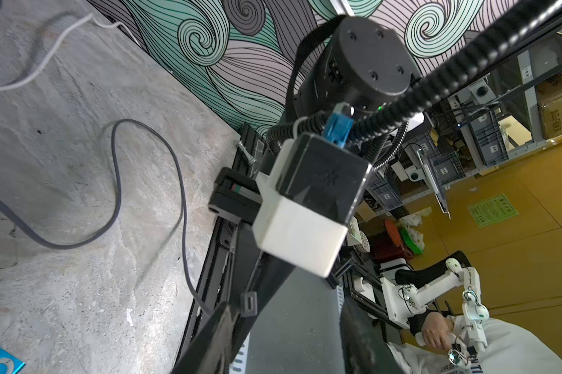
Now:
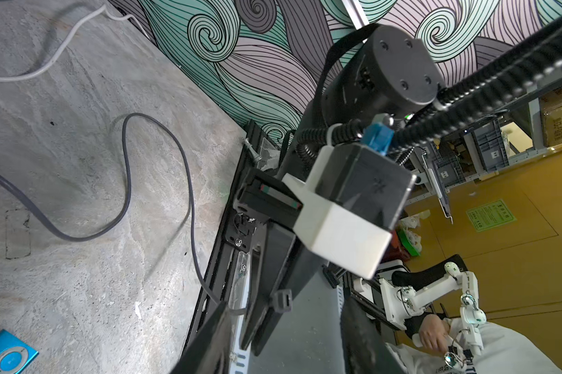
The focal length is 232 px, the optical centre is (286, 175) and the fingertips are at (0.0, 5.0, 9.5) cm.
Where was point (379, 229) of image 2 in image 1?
[334, 222]
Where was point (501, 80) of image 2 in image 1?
[457, 61]
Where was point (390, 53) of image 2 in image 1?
[358, 44]
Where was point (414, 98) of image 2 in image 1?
[384, 89]
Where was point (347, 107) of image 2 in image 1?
[320, 101]
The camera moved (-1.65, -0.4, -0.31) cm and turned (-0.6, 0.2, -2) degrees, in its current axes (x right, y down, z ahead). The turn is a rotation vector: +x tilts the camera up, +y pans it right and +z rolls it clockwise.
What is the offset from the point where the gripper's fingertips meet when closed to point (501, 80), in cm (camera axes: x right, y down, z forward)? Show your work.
Same point in image 1: (457, 61)
Lens distortion: small
Corrected for the turn = (457, 61) rotated by (0.6, -0.2, 2) degrees = (461, 64)
Shift in x = 461 − 501 = -40 px
Pixels from centre = 461 − 286 = 175 px
Depth = (focal length × move right − pixels from centre × move ahead) ÷ shift = (232 × (-1.65) − 175 × (-0.31)) ÷ (-40) = (-382.8 − (-54.25)) ÷ (-40) = -328.55 ÷ (-40) = 8.2 cm
Right of the camera ≈ 7.7 cm
Down from the camera ≈ -3.2 cm
Offset = (right, down, depth) − fingertips = (7.7, -3.2, 8.2) − (0.0, 5.0, 9.5) = (7.7, -8.2, -1.3) cm
If I closed now, would that point be between the fingertips? no
